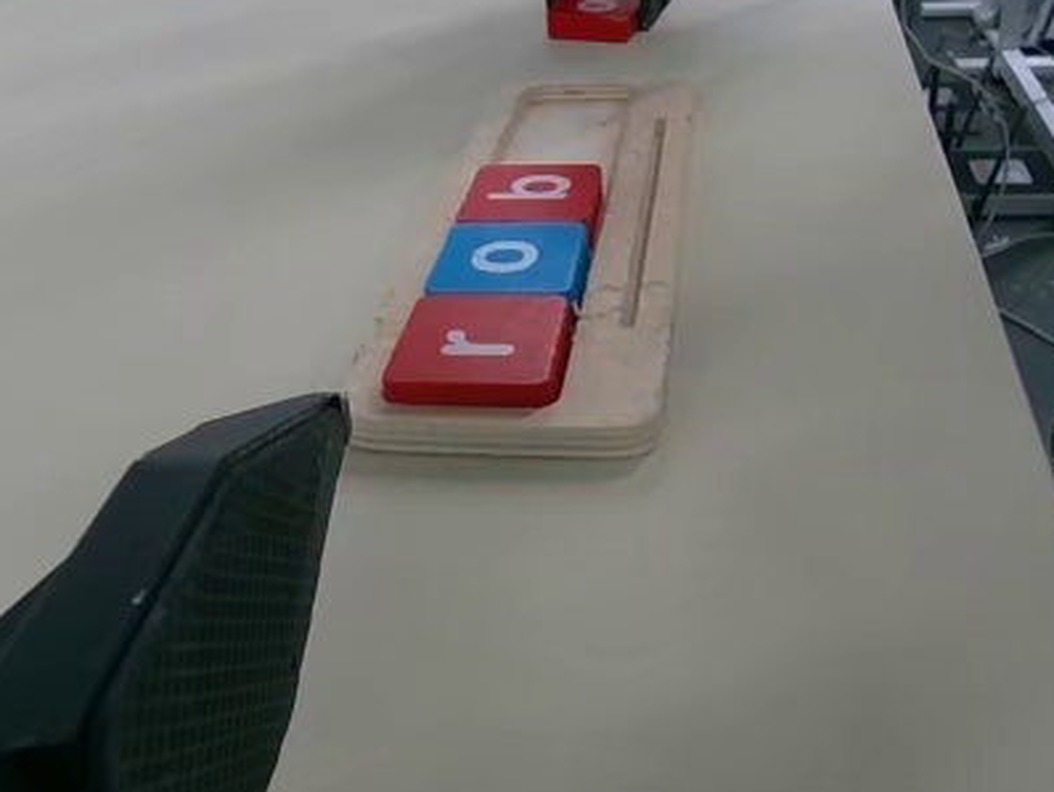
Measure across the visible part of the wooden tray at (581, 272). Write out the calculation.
Real span ≈ 5.8 cm
Opposite edges: (411, 255), (677, 282)
Span in the image = sqrt((677 - 411)^2 + (282 - 255)^2) = 267 px
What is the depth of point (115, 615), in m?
0.061
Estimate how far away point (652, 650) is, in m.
0.144
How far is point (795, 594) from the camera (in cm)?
15.1
